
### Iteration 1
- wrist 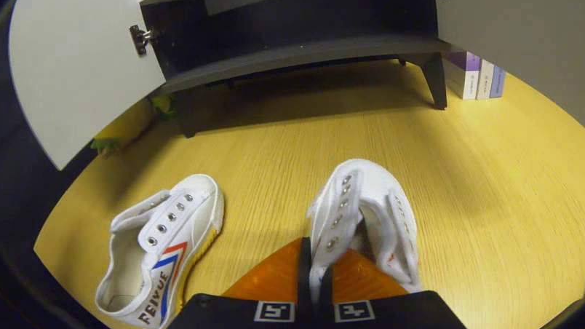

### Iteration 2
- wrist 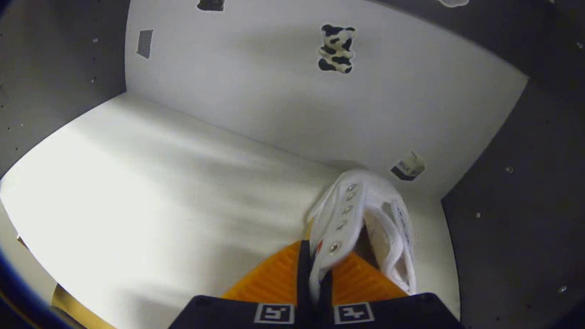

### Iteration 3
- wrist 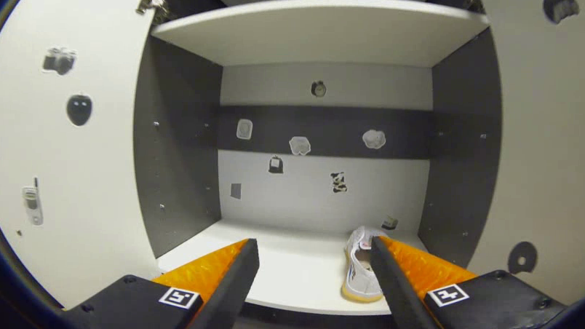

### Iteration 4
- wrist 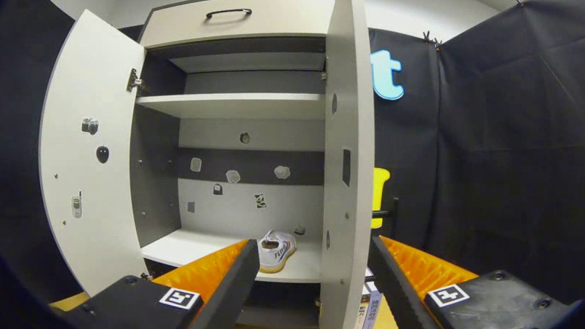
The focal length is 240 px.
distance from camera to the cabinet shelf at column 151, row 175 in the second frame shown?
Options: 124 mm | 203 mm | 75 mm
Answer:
203 mm
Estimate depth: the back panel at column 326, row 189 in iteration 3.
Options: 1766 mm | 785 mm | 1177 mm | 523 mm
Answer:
523 mm
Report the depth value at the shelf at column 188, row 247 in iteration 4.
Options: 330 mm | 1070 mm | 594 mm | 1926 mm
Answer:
594 mm
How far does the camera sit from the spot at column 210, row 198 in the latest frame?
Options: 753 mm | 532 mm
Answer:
753 mm
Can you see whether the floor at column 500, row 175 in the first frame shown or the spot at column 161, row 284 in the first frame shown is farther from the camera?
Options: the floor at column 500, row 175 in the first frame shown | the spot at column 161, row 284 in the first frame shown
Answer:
the floor at column 500, row 175 in the first frame shown
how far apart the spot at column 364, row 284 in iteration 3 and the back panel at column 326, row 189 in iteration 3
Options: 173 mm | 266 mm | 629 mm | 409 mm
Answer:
266 mm
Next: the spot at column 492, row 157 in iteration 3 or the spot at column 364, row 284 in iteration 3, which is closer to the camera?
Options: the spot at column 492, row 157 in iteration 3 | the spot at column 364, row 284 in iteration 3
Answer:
the spot at column 492, row 157 in iteration 3
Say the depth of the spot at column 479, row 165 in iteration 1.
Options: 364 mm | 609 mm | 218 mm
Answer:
218 mm
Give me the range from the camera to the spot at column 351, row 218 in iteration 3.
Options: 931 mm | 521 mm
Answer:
521 mm
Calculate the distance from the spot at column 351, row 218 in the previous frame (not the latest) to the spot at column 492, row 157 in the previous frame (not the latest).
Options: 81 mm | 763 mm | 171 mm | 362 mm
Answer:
362 mm
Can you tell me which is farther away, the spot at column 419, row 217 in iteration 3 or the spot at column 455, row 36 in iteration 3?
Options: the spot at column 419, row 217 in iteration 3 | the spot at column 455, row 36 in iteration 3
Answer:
the spot at column 419, row 217 in iteration 3
